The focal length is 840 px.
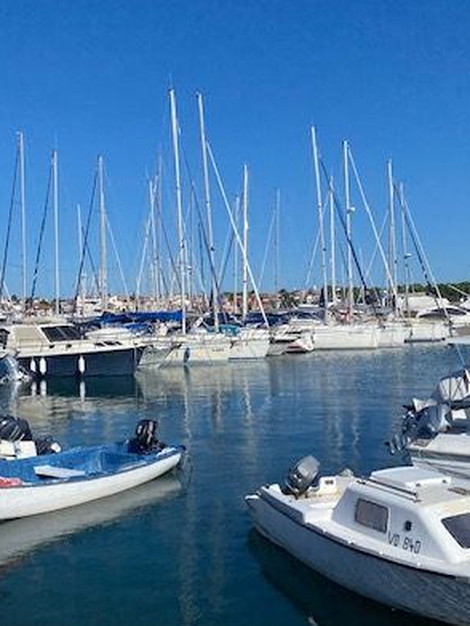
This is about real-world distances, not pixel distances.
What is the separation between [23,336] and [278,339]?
21.2 m

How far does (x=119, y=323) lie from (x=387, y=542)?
61.2 meters

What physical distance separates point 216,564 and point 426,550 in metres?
5.13

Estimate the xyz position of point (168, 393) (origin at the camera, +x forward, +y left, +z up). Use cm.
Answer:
(4650, 365, -446)

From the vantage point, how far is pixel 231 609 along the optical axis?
13600 mm

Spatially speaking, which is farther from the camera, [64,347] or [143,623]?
[64,347]

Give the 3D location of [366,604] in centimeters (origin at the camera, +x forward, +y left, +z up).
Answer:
(1333, -208, -460)

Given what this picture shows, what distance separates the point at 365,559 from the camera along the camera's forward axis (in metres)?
13.0

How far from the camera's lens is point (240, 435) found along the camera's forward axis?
31207 millimetres

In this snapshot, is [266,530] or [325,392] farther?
[325,392]

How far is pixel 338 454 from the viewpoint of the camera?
2660 cm

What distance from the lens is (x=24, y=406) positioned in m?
44.1

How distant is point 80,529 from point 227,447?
409 inches

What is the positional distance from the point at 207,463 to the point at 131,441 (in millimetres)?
3254

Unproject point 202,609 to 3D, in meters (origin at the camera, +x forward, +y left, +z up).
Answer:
(13.63, 0.53, -4.77)

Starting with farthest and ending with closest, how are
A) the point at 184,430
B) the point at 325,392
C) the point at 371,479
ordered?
the point at 325,392 → the point at 184,430 → the point at 371,479

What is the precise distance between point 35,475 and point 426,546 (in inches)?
424

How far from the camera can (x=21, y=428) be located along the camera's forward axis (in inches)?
879

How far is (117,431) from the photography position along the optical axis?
3326 centimetres

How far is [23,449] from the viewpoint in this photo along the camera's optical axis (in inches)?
844

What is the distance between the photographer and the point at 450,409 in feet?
72.9

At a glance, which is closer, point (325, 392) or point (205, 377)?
point (325, 392)

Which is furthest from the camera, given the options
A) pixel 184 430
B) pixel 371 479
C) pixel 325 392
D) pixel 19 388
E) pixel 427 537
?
pixel 19 388
